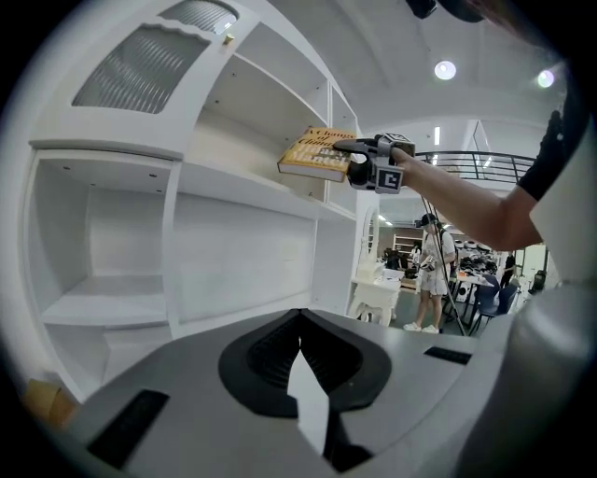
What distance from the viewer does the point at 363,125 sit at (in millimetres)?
3479

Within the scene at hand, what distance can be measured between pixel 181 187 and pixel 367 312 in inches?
69.88

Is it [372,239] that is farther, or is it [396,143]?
[372,239]

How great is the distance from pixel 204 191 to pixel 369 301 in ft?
5.03

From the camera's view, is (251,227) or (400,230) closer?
(251,227)

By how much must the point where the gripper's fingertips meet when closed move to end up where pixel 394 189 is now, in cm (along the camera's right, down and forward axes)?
(20.3, -16.6, 15.5)

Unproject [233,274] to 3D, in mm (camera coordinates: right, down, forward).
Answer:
(-244, 132, 500)

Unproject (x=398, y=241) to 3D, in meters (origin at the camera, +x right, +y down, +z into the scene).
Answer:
(4.402, 0.050, 5.415)

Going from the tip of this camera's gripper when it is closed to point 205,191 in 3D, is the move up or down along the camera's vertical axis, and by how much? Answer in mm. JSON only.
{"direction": "up", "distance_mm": 192}

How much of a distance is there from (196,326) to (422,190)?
753mm

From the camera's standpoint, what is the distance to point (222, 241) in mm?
463

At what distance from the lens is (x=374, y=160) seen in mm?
261

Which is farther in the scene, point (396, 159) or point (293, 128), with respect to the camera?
point (293, 128)

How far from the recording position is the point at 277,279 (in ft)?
2.15

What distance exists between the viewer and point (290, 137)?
0.53m

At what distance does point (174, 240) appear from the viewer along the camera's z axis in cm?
34.9

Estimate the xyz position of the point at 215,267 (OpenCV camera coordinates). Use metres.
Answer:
(-0.290, 0.095, 0.448)

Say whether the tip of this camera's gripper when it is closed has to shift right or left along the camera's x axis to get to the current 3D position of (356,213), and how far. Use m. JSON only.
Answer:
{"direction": "right", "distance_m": 0.287}

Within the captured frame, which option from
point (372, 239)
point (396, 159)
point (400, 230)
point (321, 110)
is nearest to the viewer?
point (396, 159)

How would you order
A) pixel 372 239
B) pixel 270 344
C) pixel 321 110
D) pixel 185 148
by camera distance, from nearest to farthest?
pixel 270 344 → pixel 185 148 → pixel 321 110 → pixel 372 239

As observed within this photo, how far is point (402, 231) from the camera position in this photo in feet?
17.32

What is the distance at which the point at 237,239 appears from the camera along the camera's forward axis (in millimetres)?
505

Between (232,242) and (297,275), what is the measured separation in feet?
1.30

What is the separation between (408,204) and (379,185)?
4903 millimetres

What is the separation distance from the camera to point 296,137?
1.749 ft

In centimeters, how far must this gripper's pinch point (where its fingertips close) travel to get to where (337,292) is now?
69.9

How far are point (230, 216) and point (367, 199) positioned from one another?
1.57 m
